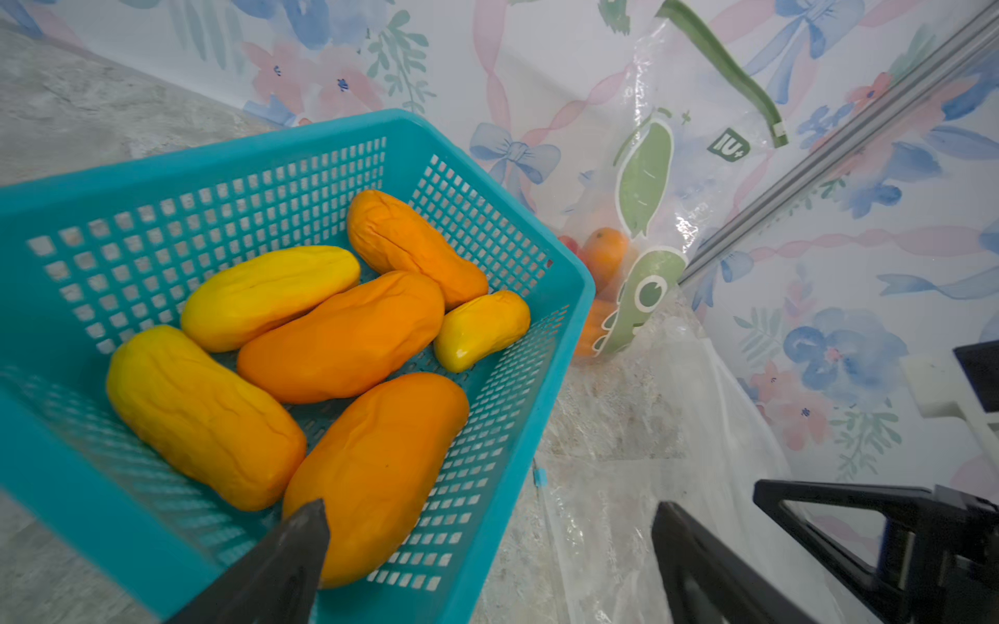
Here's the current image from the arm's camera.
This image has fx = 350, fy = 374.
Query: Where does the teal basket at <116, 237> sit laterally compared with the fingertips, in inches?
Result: left: 8 in
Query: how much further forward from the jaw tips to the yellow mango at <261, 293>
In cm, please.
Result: ~16 cm
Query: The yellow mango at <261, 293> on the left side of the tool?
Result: yep
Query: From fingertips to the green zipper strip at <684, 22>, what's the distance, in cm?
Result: ~36 cm
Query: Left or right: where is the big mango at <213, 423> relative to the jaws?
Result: left
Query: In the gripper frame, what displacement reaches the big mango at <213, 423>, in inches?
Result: left: 6 in, down: 2 in, forward: 3 in
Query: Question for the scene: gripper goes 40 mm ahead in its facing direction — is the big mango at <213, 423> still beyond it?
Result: yep
